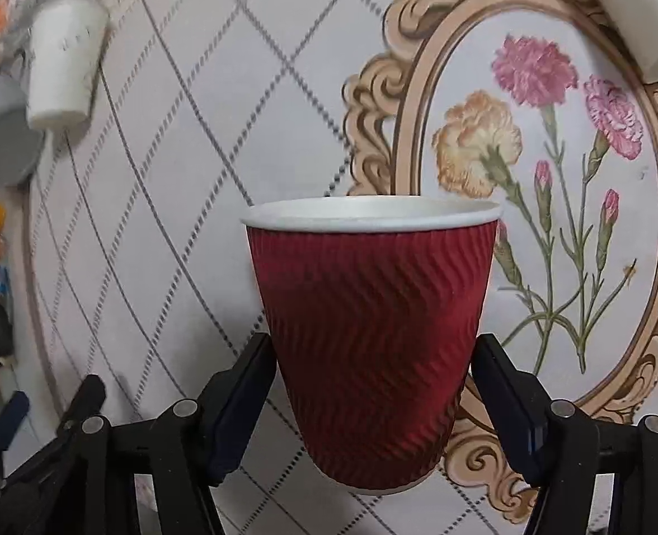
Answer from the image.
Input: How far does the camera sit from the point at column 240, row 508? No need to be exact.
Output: 21 cm
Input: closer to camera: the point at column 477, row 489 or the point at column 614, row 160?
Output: The point at column 614, row 160
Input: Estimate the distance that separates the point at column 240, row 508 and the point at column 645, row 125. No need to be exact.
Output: 37 cm
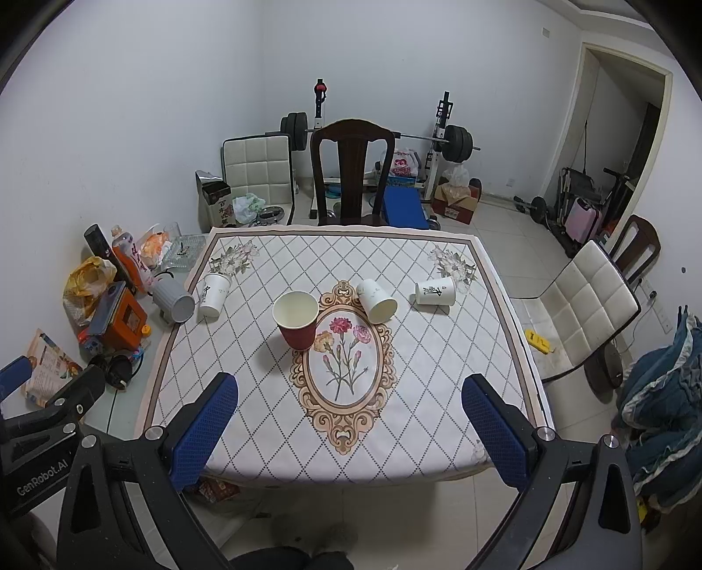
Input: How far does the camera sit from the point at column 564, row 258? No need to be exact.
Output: 206 cm
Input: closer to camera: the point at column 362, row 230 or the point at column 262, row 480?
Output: The point at column 262, row 480
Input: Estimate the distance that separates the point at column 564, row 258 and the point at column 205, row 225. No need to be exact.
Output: 302 cm
